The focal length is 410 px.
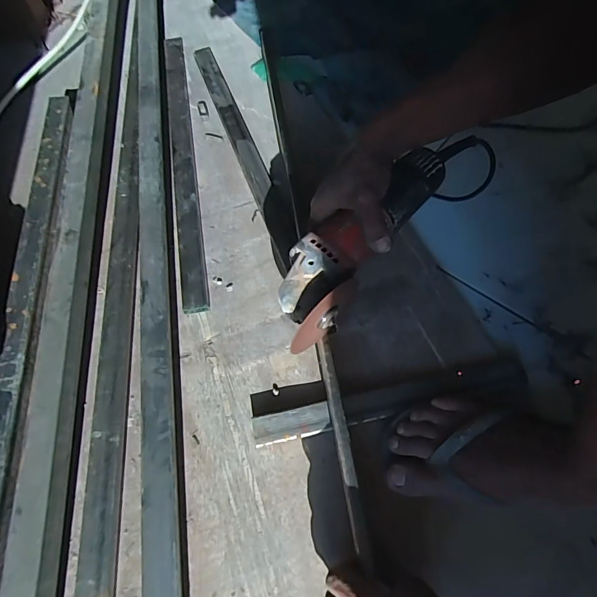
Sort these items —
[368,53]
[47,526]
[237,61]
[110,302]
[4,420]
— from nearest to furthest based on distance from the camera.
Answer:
[47,526] → [4,420] → [110,302] → [368,53] → [237,61]

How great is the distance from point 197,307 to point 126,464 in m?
0.200

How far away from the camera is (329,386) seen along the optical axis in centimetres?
44.4

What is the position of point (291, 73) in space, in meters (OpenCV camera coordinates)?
(-0.013, -0.402, 0.732)

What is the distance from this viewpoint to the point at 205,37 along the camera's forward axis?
2.745 ft

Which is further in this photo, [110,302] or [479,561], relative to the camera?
[110,302]

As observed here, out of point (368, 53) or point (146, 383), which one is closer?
point (146, 383)

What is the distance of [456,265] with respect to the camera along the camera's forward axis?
582mm

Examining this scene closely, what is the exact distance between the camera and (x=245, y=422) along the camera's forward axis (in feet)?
1.568

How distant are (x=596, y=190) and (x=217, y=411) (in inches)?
26.20

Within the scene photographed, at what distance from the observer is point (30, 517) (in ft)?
1.268

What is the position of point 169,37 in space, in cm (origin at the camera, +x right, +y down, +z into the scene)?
(-26.7, -54.1, 84.8)

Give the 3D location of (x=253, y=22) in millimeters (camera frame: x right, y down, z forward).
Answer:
(-89, -549, 812)

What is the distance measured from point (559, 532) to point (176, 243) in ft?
1.890

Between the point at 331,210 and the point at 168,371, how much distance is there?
0.258m

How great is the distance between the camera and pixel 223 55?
809mm

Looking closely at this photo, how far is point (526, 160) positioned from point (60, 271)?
0.743 m

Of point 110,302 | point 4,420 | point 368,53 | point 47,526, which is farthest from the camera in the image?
point 368,53

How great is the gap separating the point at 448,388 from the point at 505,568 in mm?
180

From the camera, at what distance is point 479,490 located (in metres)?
0.392

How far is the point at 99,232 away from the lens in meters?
0.576

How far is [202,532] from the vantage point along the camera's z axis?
16.72 inches

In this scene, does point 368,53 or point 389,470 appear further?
point 368,53
